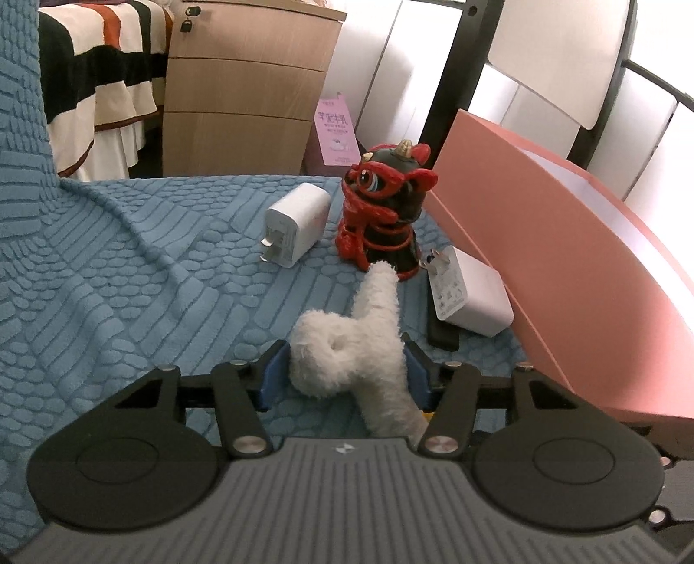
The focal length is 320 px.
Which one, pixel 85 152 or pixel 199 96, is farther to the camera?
pixel 199 96

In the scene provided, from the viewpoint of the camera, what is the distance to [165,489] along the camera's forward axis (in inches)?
1.64

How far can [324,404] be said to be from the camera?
0.16 m

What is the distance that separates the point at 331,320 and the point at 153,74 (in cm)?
82.3

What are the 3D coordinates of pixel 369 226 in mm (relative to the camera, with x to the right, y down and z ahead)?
(18, -31, 223)

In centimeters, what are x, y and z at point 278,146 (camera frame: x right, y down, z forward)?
(-18.3, -34.6, 84.7)

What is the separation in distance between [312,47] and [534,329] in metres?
0.78

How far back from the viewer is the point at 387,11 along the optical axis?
962 mm

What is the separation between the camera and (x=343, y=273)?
0.23 meters

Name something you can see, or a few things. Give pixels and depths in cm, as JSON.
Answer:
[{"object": "blue bedspread", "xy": [130, 269], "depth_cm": 18.1}, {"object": "pink carton", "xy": [336, 130], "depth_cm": 108.6}, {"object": "open pink box", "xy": [564, 269], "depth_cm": 18.1}, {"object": "wooden drawer cabinet", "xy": [243, 87], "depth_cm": 68.4}, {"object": "striped cloth", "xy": [96, 87], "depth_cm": 33.5}]

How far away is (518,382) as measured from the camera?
8.4cm

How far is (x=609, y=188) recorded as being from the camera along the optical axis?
39.7 centimetres

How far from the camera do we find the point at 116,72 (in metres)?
0.37

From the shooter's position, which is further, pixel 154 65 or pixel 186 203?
pixel 154 65

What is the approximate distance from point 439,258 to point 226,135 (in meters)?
0.75

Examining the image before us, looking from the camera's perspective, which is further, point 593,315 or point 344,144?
point 344,144

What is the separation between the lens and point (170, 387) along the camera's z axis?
7.9 cm

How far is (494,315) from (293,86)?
0.76m
